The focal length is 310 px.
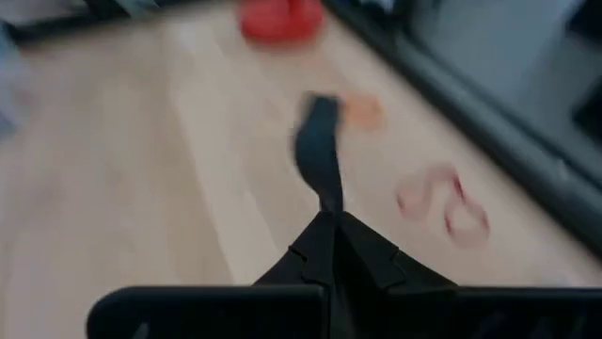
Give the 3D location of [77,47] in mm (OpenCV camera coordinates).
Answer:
(-371, -204, 497)

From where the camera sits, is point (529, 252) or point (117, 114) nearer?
point (529, 252)

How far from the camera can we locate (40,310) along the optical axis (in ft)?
0.84

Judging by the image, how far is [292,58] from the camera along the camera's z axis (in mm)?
460

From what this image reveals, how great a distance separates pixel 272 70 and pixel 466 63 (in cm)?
173.7

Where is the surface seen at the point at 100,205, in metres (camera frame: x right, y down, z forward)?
(-0.212, 0.036, 0.316)

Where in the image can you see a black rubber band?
(318, 150)

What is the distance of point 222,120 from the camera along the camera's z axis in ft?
1.27

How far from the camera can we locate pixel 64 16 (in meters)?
0.51

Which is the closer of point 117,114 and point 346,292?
point 346,292

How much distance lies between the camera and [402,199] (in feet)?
1.02

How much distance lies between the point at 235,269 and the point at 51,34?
0.53 metres

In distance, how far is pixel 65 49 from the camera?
49.4cm

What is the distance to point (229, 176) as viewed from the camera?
1.098 ft

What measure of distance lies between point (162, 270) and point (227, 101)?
0.23 metres

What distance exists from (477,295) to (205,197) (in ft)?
1.02

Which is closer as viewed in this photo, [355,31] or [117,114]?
[117,114]

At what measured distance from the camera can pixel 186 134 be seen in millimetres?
374
